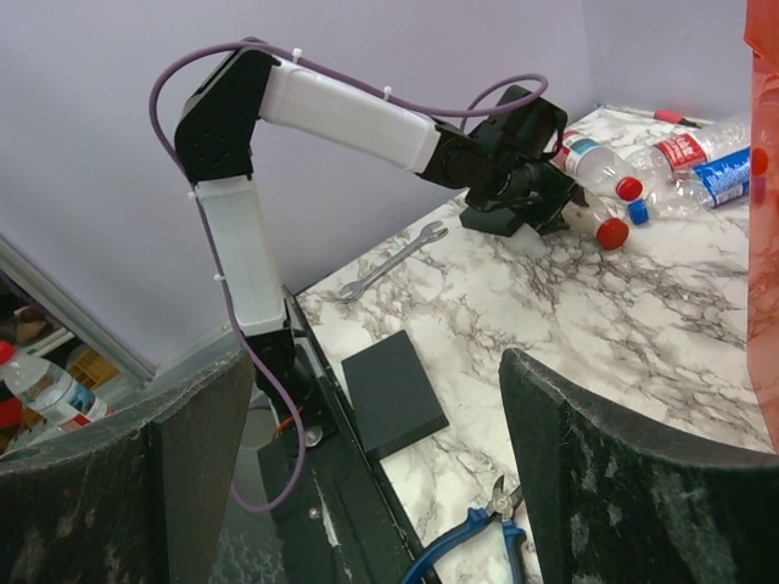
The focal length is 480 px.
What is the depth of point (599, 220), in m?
0.648
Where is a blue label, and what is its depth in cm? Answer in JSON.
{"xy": [723, 177], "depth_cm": 60.8}
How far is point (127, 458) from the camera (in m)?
0.079
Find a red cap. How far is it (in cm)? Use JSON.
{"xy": [612, 231], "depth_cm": 63.2}
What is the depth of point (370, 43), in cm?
76.8
